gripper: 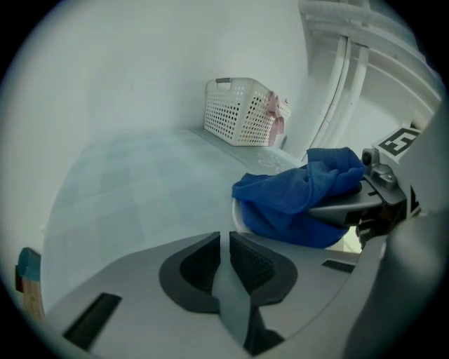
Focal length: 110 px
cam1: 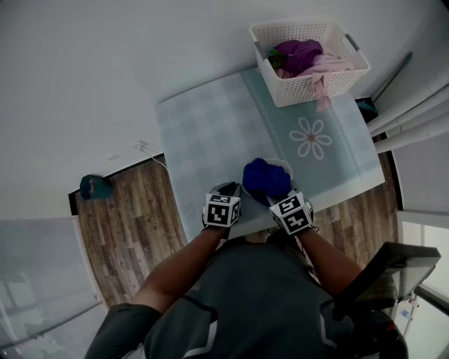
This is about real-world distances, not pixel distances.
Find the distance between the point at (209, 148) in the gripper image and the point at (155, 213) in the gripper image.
0.233 m
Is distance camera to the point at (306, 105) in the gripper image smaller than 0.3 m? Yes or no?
No
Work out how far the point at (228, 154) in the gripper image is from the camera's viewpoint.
0.301 m
